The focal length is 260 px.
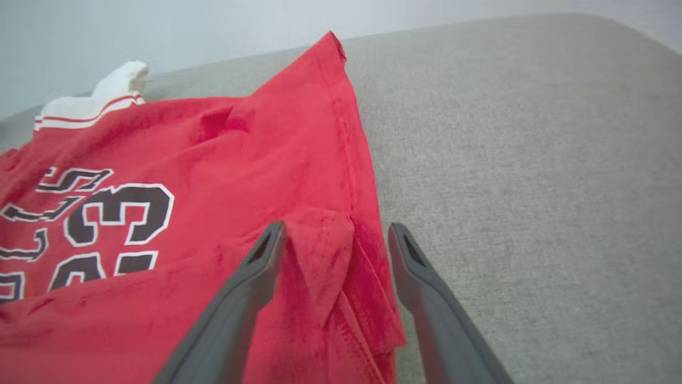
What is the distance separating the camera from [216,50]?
23.16 inches

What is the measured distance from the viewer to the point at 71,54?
59.7 cm

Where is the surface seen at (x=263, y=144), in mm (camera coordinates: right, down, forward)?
(-51, -32, 178)

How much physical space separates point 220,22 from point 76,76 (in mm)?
428

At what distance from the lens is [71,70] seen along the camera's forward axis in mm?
631

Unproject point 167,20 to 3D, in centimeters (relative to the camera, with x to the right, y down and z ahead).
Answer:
(-36.9, -37.2, 55.0)

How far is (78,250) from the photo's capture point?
0.156 metres

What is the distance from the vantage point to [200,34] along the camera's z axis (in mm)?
579

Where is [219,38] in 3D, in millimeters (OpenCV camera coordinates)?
(-269, -350, 588)

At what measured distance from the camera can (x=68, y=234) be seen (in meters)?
0.163

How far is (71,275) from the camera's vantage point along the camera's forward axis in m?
0.148

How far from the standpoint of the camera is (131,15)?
537 millimetres

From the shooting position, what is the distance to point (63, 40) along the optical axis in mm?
570
